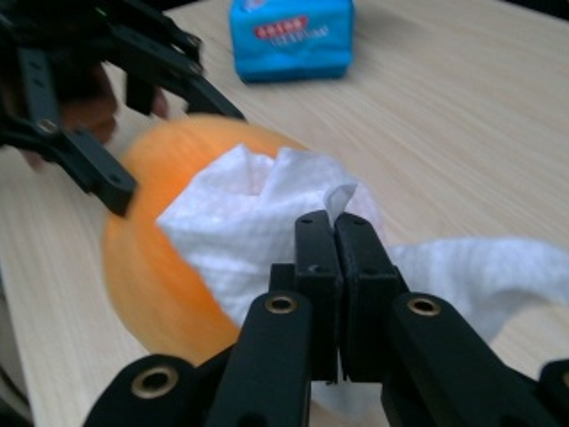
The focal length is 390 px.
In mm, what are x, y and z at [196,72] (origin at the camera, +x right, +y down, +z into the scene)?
(-46, -74, 203)

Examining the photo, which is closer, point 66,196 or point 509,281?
point 509,281

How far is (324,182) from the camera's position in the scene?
0.122m

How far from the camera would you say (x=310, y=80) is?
382 millimetres

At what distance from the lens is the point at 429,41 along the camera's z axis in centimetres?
42.4

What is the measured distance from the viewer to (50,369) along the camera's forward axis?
20.4 centimetres

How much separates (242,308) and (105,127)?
0.604ft

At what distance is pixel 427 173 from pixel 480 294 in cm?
21.2

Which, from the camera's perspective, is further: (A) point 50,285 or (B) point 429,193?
(B) point 429,193

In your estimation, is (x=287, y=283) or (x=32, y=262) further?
(x=32, y=262)

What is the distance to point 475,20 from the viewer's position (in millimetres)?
453

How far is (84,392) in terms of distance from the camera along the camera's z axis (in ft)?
0.640

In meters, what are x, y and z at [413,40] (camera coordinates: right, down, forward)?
(0.145, -0.194, 0.428)

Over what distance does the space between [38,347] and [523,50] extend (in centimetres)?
49.5

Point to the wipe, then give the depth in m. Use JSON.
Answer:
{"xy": [258, 225], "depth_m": 0.106}

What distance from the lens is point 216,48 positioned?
17.25 inches

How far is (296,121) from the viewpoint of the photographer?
0.338 m

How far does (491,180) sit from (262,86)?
225mm
